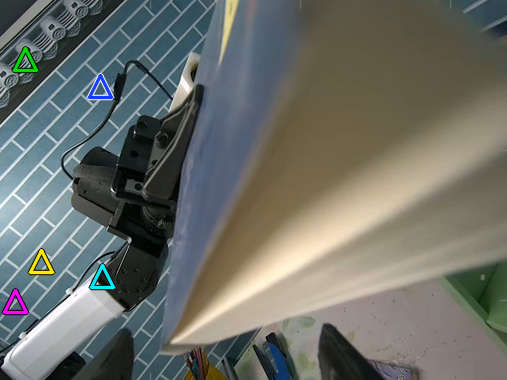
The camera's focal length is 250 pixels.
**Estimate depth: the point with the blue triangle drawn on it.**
approx. 60.8cm

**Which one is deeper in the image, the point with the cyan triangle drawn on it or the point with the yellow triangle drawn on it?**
the point with the yellow triangle drawn on it

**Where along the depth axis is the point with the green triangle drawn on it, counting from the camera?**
approx. 54.7cm

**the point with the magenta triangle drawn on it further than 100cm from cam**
no

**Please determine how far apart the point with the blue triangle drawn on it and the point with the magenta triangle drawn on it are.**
approx. 55.1cm

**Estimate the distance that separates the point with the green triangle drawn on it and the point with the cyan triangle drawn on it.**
approx. 62.4cm

